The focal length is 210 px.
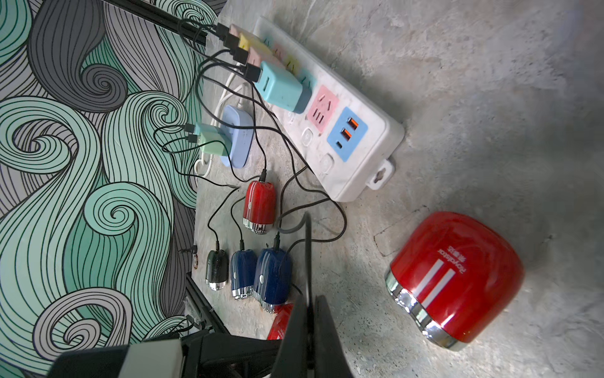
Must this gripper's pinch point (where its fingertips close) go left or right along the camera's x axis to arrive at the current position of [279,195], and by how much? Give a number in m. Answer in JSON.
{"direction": "left", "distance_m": 0.040}

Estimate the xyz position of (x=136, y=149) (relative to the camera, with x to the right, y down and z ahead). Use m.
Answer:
(-0.485, -0.098, 0.601)

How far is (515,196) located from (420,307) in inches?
3.21

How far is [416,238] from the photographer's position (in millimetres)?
137

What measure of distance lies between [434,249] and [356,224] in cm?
8.0

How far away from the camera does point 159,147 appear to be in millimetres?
635

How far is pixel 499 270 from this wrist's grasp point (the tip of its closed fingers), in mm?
99

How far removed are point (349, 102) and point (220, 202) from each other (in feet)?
1.297

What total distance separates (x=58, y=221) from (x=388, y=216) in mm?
742

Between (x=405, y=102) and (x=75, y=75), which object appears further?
(x=75, y=75)

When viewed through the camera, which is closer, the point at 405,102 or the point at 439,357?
the point at 439,357

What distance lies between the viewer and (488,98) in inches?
5.31

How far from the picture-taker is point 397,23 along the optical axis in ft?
0.609

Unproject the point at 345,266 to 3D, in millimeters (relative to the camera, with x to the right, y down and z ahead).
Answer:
(37, 72, 205)

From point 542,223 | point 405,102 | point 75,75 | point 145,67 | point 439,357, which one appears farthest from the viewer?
point 145,67

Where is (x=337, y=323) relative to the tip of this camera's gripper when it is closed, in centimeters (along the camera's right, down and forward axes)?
(2.9, 7.4, 11.2)

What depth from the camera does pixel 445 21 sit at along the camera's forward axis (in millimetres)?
157

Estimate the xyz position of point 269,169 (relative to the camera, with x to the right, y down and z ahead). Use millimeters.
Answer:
(-57, -25, 321)

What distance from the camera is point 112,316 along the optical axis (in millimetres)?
573

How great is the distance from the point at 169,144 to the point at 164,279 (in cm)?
38.6

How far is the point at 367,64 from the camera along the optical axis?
205 mm

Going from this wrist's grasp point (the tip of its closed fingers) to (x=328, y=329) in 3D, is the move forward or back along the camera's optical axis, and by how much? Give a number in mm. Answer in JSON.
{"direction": "back", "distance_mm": 22}

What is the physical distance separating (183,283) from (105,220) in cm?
27.5

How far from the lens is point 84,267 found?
538mm

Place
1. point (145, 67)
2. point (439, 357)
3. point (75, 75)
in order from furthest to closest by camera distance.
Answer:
point (145, 67), point (75, 75), point (439, 357)

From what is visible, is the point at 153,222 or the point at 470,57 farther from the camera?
the point at 153,222

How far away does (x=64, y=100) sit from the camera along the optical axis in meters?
0.507
